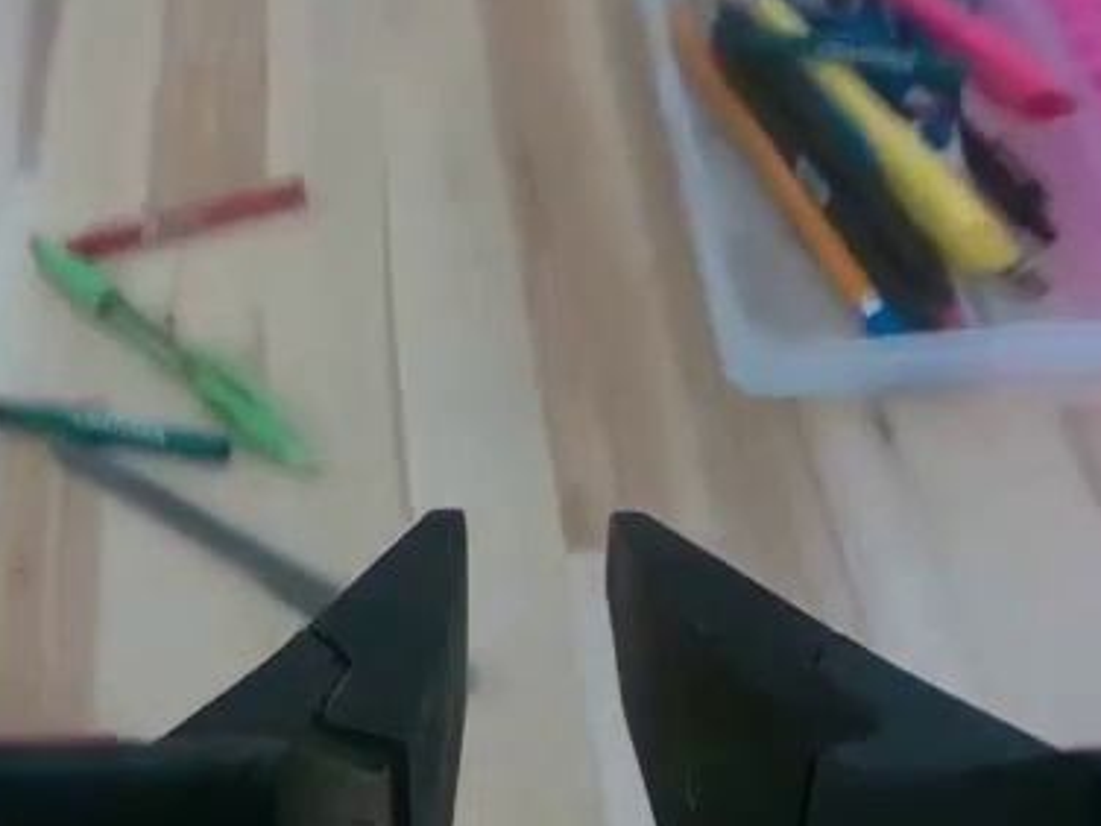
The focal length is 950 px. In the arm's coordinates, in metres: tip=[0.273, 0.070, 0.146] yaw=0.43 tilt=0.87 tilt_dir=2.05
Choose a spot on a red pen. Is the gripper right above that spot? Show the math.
Red pen: at (206, 215)
Where the gripper would land: (526, 761)
Offset right in the picture ≈ -0.109 m
Offset up in the picture ≈ 0.186 m
Picture right, in the arm's axes = (cos(yaw), sin(yaw)) = (cos(0.43), sin(0.43)) = (0.909, 0.417)
Picture up, in the arm's axes = (-sin(yaw), cos(yaw)) = (-0.417, 0.909)
Move = offset right · picture right + offset up · picture up = -0.109 · (0.909, 0.417) + 0.186 · (-0.417, 0.909) = (-0.177, 0.124) m
New position = tip + move = (0.273, 0.070) + (-0.177, 0.124) = (0.096, 0.194) m
Length of the move = √((-0.177)² + 0.124²) = 0.216 m
Lined up (within 0.02 m)? 0.216 ≥ 0.02, so no
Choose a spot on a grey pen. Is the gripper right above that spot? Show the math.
Grey pen: at (285, 578)
Where the gripper would land: (526, 761)
Offset right in the picture ≈ -0.069 m
Offset up in the picture ≈ 0.051 m
Picture right, in the arm's axes = (cos(yaw), sin(yaw)) = (cos(0.43), sin(0.43)) = (0.909, 0.417)
Picture up, in the arm's axes = (-sin(yaw), cos(yaw)) = (-0.417, 0.909)
Move = offset right · picture right + offset up · picture up = -0.069 · (0.909, 0.417) + 0.051 · (-0.417, 0.909) = (-0.084, 0.018) m
New position = tip + move = (0.273, 0.070) + (-0.084, 0.018) = (0.189, 0.088) m
Length of the move = √((-0.084)² + 0.018²) = 0.086 m
Lined up (within 0.02 m)? 0.086 ≥ 0.02, so no
